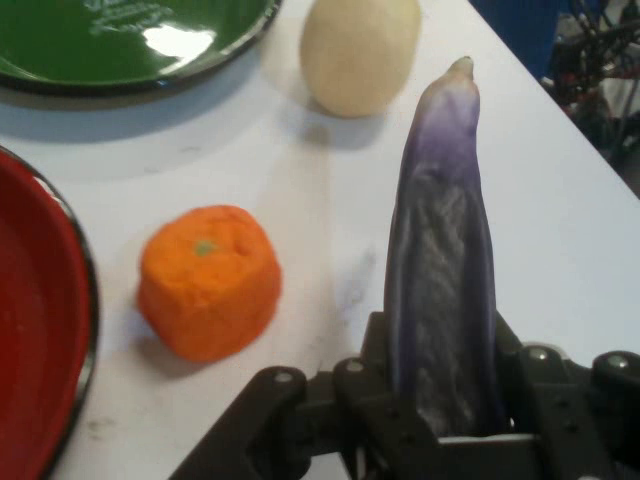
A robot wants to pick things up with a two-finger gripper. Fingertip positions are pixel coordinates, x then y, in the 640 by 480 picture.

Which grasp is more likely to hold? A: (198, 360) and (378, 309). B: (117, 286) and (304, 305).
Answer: B

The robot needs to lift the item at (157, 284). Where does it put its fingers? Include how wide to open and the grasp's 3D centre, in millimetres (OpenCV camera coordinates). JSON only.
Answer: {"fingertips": [[116, 295], [303, 287]], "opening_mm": 82, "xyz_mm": [-49, 23, 273]}

